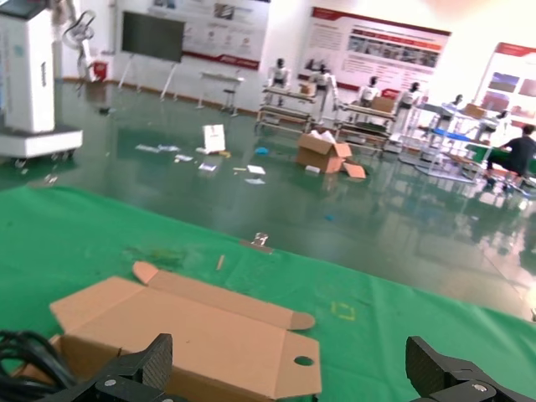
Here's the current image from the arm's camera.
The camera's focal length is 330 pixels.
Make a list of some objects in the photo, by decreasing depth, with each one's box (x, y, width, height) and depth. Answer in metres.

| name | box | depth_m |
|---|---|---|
| humanoid robot | [266, 58, 25, 49] | 6.215 |
| black display screen | [122, 12, 63, 50] | 6.204 |
| red white wall poster | [149, 0, 122, 70] | 6.142 |
| humanoid robot | [309, 64, 29, 61] | 6.114 |
| humanoid robot | [358, 76, 21, 32] | 6.042 |
| red white wall poster | [300, 8, 151, 85] | 5.915 |
| humanoid robot | [393, 82, 28, 54] | 5.900 |
| humanoid robot | [436, 95, 27, 36] | 5.667 |
| humanoid robot | [475, 111, 35, 30] | 5.561 |
| red white wall poster | [477, 43, 59, 83] | 5.529 |
| blue plastic piece | [255, 147, 15, 8] | 4.703 |
| open brown cardboard box | [296, 134, 69, 44] | 4.041 |
| white paper sheet | [247, 165, 18, 10] | 3.922 |
| white wheeled machine | [0, 0, 83, 161] | 2.303 |
| open brown cardboard box | [50, 262, 272, 140] | 0.403 |

